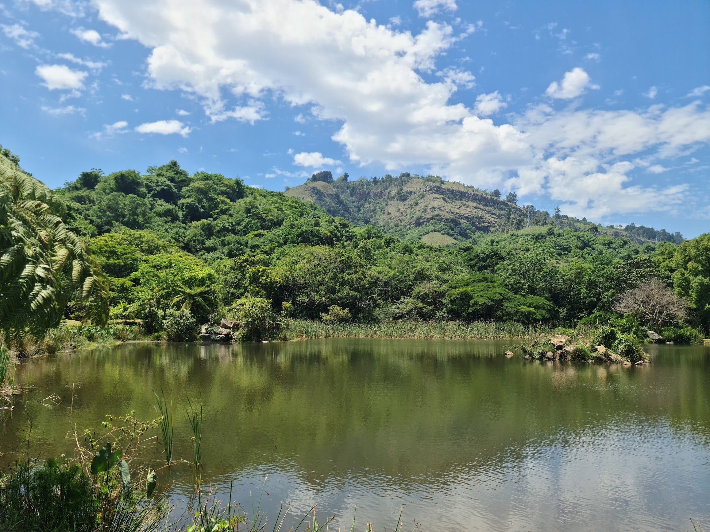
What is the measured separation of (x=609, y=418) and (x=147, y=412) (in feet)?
30.6

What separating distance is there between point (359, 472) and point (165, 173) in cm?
7691

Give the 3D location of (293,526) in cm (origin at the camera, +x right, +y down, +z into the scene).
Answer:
(-64, 268, 459)

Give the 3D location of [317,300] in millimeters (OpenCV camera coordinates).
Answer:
(-3067, 2825, 37031)

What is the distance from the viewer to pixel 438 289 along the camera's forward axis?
38.7m

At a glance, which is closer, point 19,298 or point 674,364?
point 19,298

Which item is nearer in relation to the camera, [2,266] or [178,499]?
[2,266]

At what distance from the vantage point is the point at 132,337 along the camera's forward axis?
24734 millimetres

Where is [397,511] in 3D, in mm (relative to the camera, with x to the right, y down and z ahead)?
(482, 2756, 5023)

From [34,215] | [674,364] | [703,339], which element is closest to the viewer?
[34,215]

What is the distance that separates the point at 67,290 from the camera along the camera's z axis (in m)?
4.74

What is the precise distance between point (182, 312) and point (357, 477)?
21400mm

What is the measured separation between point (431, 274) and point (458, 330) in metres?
10.1

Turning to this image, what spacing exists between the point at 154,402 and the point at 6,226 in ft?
21.2

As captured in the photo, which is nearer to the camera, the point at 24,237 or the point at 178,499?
the point at 24,237

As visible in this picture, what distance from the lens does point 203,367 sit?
15.5 meters

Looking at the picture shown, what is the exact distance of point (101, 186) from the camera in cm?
6066

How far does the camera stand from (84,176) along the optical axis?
65.8m

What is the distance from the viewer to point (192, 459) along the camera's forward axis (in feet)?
20.9

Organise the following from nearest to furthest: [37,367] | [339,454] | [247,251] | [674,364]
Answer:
[339,454], [37,367], [674,364], [247,251]

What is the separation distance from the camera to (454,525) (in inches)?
185

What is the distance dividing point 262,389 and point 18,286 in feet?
27.5

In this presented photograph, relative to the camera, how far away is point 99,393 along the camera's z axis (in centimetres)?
1015
